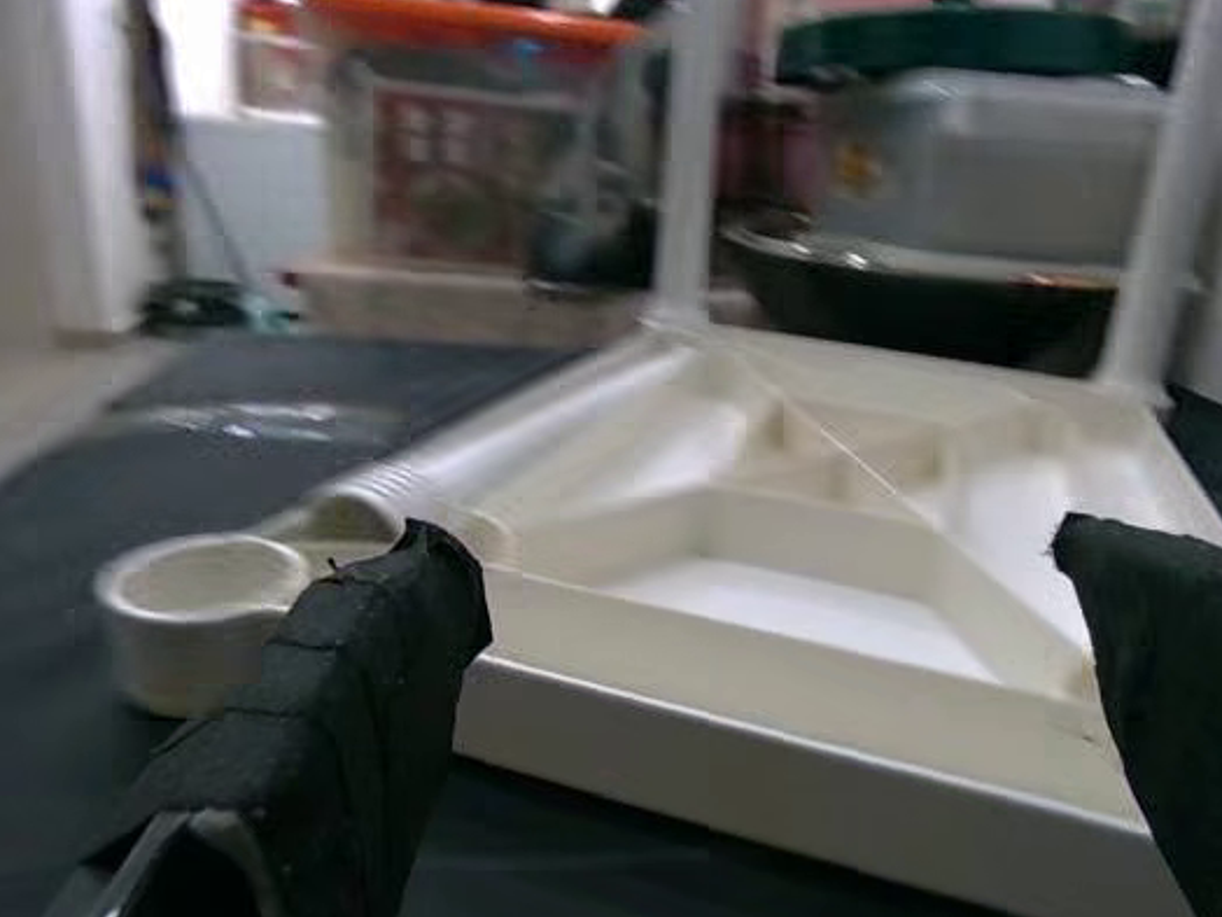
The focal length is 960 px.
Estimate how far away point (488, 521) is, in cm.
35.0
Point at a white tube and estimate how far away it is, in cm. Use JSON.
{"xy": [1141, 332], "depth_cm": 64.4}
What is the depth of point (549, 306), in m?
1.05
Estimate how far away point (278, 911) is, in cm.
6.2
